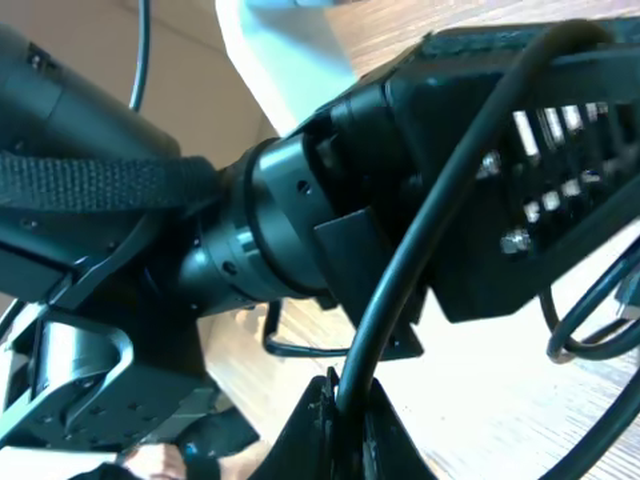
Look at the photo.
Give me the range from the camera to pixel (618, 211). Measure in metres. 0.089 m from the camera.
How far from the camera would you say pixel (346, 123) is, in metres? Close to 0.097 m.
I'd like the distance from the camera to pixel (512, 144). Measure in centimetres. 9.1 cm from the camera.
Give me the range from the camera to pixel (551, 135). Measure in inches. Pixel (551, 135) sits about 3.5 in away.
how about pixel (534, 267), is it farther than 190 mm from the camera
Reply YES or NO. NO
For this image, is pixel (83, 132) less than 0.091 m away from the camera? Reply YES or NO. NO
